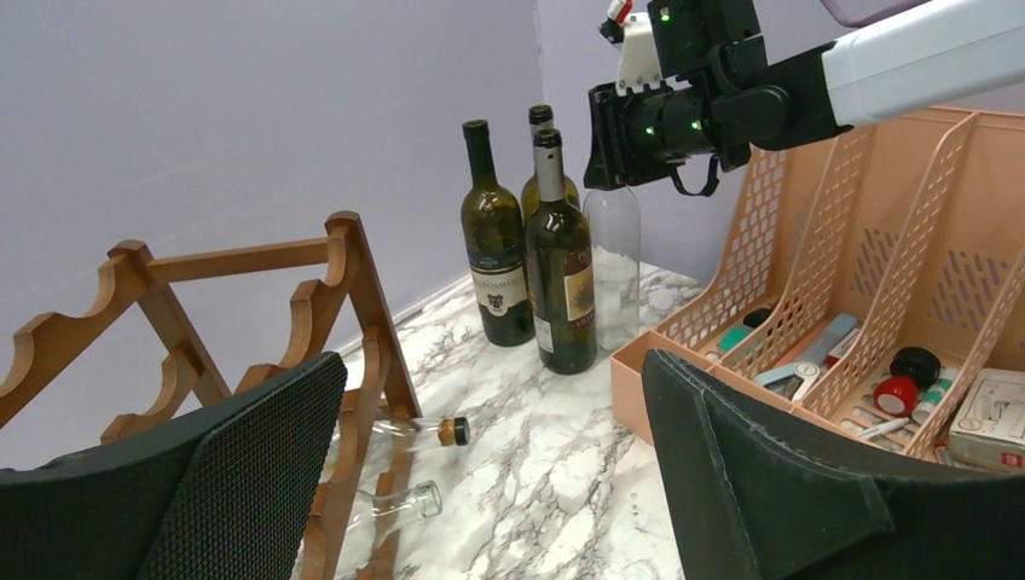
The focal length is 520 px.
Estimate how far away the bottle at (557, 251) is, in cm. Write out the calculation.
True size ≈ 7.0 cm
Endpoints: (527, 253), (591, 249)
Apparent size = √((591 − 527)² + (253 − 249)²) = 64 px
Distance = focal length × true size / apparent size = 520 × 7.0 / 64 = 56.9 cm
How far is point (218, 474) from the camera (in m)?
0.084
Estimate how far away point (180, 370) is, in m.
0.524
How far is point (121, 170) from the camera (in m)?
0.513
